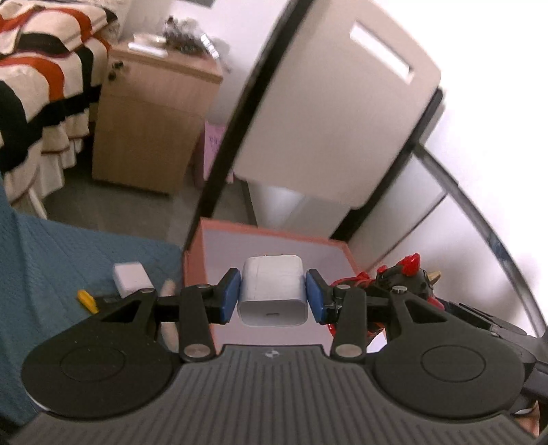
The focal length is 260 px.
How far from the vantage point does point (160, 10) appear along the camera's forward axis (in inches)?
30.82

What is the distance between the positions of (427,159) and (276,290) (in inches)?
17.92

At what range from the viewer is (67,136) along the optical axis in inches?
22.86

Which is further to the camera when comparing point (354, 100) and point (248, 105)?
point (354, 100)

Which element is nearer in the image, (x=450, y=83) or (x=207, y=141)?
(x=450, y=83)

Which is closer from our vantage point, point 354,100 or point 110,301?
point 110,301

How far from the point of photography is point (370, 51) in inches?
12.12

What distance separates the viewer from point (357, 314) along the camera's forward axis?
0.258ft

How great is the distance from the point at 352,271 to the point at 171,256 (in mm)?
343

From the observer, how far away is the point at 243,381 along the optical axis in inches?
1.94

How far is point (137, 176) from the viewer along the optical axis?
0.94 m

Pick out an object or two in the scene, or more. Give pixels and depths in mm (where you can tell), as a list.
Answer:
- striped bed (38, 86)
- white USB charger block (272, 291): 131 mm
- pink open box (267, 233): 435 mm
- wooden nightstand (151, 123): 799 mm
- teal quilted cloth (69, 260): 320 mm

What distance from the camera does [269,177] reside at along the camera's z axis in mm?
409

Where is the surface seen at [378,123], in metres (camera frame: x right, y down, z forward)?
(0.178, -0.156, 0.392)

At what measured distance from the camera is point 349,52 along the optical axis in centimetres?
30.0

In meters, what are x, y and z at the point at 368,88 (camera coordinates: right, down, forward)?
(0.147, -0.195, 0.346)

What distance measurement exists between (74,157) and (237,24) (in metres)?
0.90

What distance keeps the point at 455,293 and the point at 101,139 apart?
112.4 centimetres
